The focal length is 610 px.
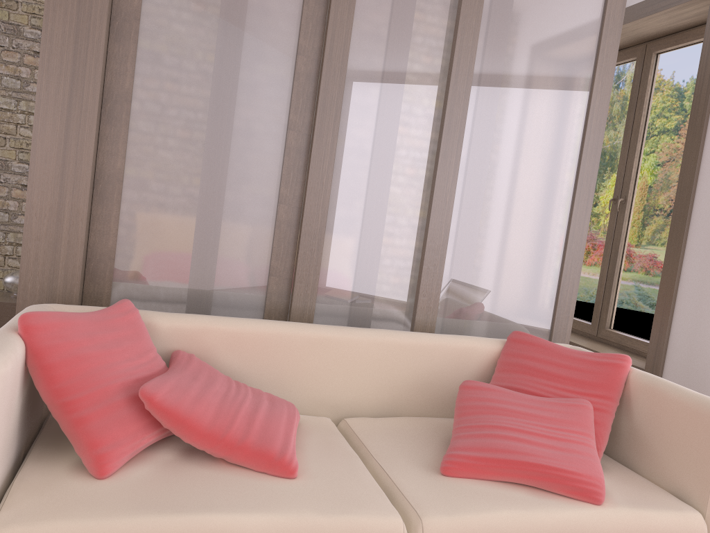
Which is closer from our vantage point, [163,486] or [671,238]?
[163,486]

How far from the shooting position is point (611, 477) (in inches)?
80.7

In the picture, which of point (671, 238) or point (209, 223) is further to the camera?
point (671, 238)

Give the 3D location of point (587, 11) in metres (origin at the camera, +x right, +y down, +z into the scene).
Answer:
(1.03, -1.13, 2.74)

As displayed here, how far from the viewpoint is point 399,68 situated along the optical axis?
8.42ft

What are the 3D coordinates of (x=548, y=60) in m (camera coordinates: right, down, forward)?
(0.85, -0.91, 2.71)

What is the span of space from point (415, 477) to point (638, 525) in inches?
25.9

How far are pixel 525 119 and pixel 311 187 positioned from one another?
1008mm

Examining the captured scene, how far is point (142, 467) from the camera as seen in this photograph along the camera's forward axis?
1.64 meters

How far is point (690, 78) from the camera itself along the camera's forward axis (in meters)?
4.16

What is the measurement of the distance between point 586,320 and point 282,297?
3192 mm

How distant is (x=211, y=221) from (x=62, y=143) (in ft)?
1.96

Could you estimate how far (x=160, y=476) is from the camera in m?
1.60

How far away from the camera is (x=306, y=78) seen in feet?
8.16

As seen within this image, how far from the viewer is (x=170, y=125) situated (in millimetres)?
2372

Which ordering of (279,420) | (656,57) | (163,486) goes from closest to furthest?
1. (163,486)
2. (279,420)
3. (656,57)

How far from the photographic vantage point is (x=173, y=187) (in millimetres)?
2402

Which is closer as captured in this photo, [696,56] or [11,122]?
[696,56]

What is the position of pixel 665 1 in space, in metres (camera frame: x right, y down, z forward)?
(2.00, -1.71, 3.97)

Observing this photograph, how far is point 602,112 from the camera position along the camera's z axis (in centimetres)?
281

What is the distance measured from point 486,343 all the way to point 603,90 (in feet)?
4.24

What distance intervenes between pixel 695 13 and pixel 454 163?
98.7 inches

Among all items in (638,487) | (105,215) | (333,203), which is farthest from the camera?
(333,203)
